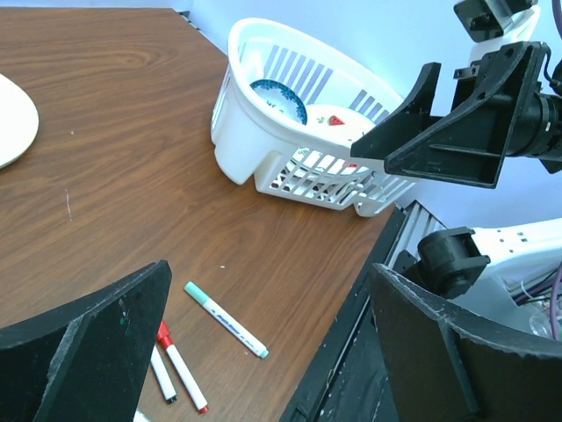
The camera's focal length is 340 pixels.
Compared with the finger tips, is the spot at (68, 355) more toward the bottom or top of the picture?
Bottom

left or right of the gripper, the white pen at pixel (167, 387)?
Left

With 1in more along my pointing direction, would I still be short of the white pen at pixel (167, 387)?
Nope

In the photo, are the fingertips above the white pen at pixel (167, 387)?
Yep

